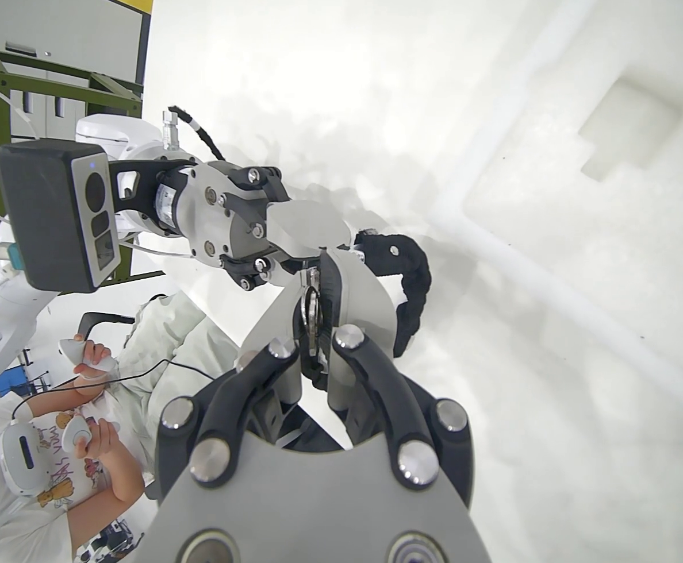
What's the straight distance from the point at 243,131 over to the point at 344,177 in m? 0.151 m.
Note to self: check how much farther the point at 74,443 is from the camera than the point at 243,131. Give it in m. 0.301 m.
What is the depth value of the point at 156,185 in m? 0.192 m.
Guess how far the point at 254,243 is from the lens. Give it in m. 0.182 m.
How distant is the point at 254,243 from the point at 74,443 in m? 0.863 m.
